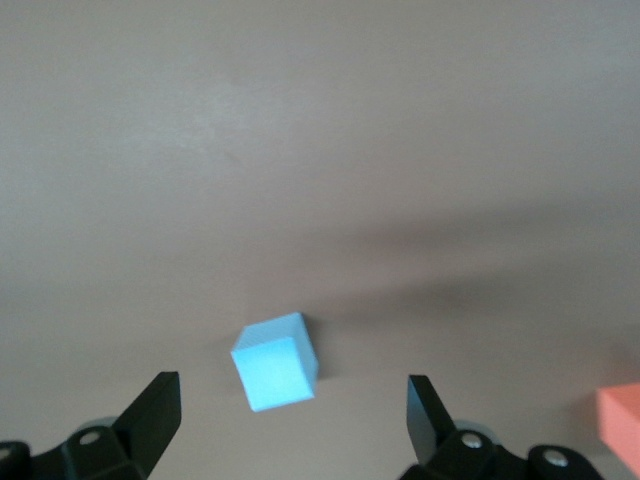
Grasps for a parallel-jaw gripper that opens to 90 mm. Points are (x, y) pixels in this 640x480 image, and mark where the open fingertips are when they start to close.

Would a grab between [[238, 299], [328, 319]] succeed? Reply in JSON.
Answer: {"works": false, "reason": "slips"}

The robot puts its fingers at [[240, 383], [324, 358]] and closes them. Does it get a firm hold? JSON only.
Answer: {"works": true}

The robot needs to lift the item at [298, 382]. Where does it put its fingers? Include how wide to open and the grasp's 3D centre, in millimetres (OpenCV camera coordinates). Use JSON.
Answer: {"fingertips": [[237, 374], [319, 344]], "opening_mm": 87, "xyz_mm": [-43, 114, 373]}

